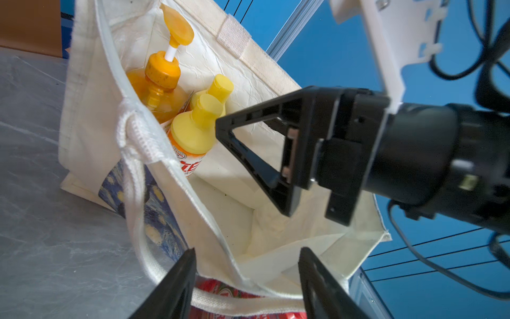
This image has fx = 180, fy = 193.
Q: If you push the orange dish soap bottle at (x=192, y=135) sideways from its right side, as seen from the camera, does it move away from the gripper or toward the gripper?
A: away from the gripper
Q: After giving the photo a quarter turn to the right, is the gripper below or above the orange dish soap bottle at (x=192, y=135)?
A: below
